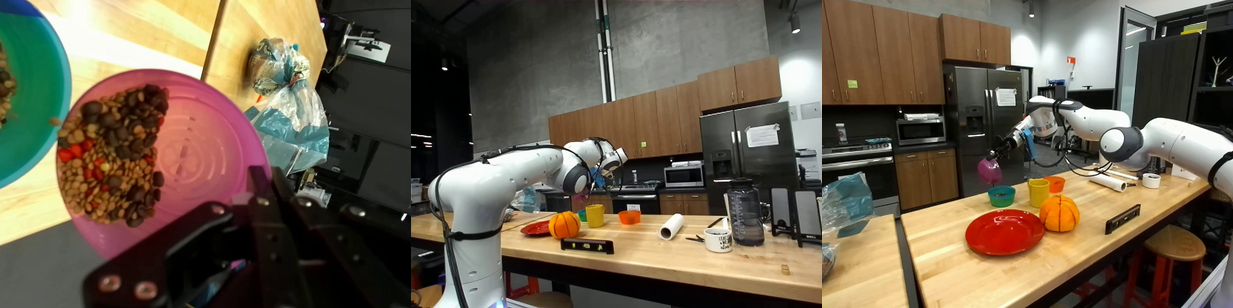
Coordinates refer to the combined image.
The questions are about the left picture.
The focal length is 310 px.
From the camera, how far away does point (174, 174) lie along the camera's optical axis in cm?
19.0

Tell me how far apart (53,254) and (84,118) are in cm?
153.9

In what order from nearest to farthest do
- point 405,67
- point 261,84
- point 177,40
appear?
point 177,40 < point 261,84 < point 405,67

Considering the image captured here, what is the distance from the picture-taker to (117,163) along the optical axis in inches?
7.03

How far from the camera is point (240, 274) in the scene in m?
0.090

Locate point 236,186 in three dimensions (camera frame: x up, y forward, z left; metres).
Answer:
(-0.019, 0.189, -0.019)

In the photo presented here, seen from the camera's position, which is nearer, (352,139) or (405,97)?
(405,97)

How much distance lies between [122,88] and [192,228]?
0.102 meters

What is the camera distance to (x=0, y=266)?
125.2cm

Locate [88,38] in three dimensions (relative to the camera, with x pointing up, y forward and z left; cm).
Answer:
(10.4, 28.3, 10.5)

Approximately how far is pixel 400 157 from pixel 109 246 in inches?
218.49

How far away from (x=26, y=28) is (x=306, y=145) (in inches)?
18.58

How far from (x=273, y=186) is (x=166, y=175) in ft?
0.233

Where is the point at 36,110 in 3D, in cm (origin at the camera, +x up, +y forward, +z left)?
(3.1, 22.1, 11.8)

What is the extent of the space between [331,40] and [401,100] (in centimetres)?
135.2

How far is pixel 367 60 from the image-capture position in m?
4.689

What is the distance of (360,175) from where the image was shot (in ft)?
16.780

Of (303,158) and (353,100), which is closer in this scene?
(303,158)

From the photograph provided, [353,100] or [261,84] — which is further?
[353,100]

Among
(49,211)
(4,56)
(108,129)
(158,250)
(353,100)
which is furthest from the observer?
(353,100)

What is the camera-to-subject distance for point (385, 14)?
4.366 metres

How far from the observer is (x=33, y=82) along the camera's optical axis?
21.7 cm

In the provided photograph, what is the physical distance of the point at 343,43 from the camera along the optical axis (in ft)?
15.588
